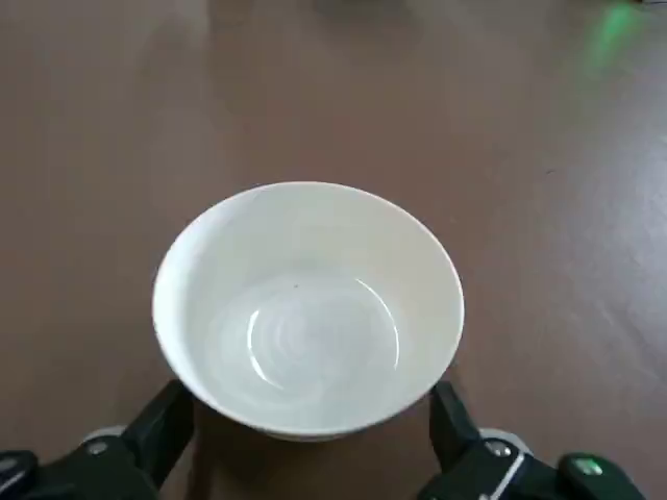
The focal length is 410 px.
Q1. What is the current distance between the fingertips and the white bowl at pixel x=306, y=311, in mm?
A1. 36 millimetres.

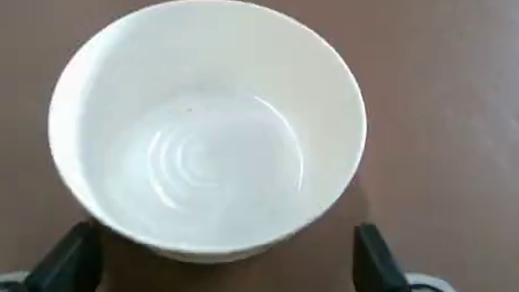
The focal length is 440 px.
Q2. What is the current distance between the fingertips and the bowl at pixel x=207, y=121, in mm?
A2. 55 millimetres.

